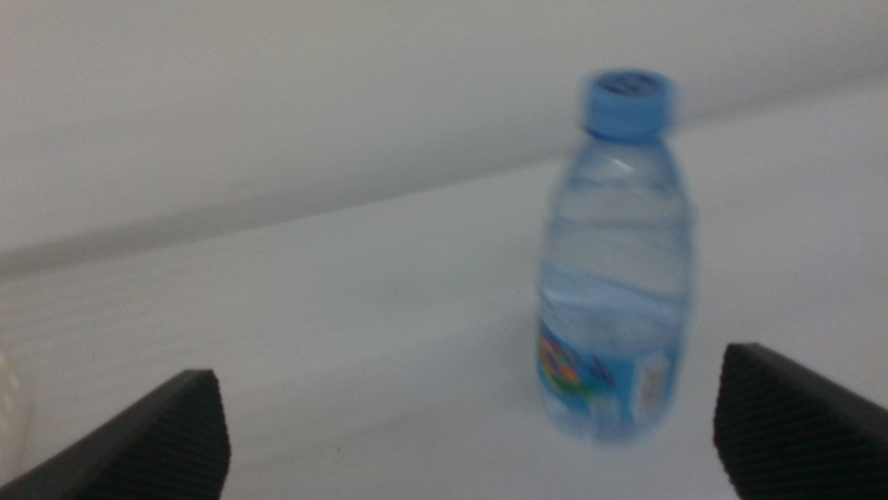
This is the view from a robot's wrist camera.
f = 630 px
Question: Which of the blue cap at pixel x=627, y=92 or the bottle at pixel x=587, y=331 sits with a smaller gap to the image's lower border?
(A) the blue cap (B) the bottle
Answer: (B) the bottle

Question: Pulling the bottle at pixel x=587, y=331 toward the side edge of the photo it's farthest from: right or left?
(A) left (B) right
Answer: (A) left

